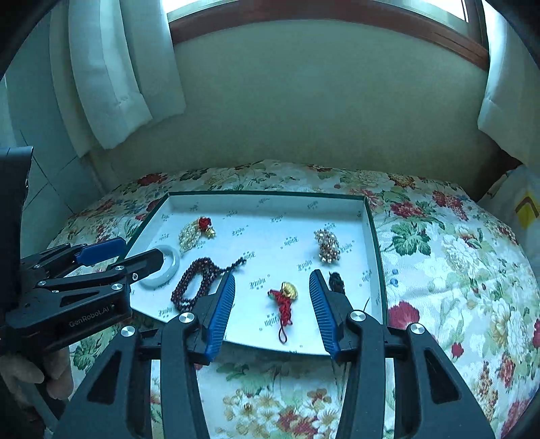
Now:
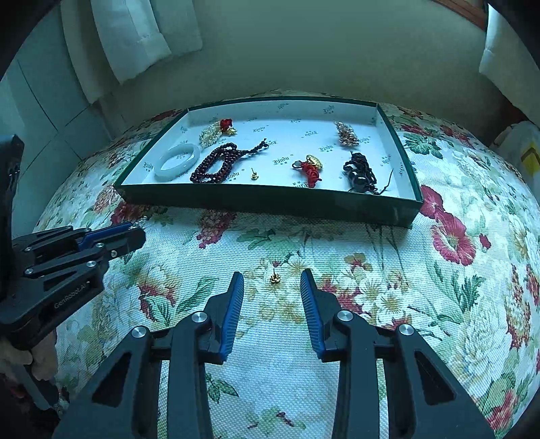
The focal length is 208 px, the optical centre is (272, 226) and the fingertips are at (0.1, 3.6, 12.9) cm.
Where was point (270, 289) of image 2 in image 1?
[245, 414]
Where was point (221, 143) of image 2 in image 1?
[199, 250]
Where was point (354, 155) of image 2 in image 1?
[332, 276]
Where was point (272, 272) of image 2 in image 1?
[246, 402]
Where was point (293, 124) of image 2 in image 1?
[274, 224]
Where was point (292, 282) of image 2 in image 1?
[261, 410]
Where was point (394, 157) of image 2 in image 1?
[374, 278]
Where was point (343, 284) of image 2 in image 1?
[303, 414]
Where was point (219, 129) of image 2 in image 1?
[198, 229]
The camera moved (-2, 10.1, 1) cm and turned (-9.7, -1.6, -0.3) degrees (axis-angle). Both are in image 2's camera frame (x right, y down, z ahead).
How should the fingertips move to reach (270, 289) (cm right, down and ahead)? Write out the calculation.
Same point in image 1: (245, 414)
Lens distortion: too large to triangulate
Estimated depth: about 14.5 cm
Right of the camera: about -0.1 cm
Down from the camera: about 4.6 cm
Offset = (right, down, depth) - fingertips = (-0.1, 4.6, 14.5) - (0.1, 3.6, 12.9) = (-0.2, 1.0, 1.6) cm
Between the fingers? maybe
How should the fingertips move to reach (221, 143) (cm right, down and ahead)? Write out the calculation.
Same point in image 1: (199, 250)
Lens distortion: too large to triangulate
Estimated depth: about 27.3 cm
Right of the camera: about -7.3 cm
Down from the camera: about -11.7 cm
Offset = (right, down, depth) - fingertips = (-7.3, -11.7, 27.3) - (0.1, 3.6, 12.9) = (-7.4, -15.3, 14.4) cm
Between the fingers? no
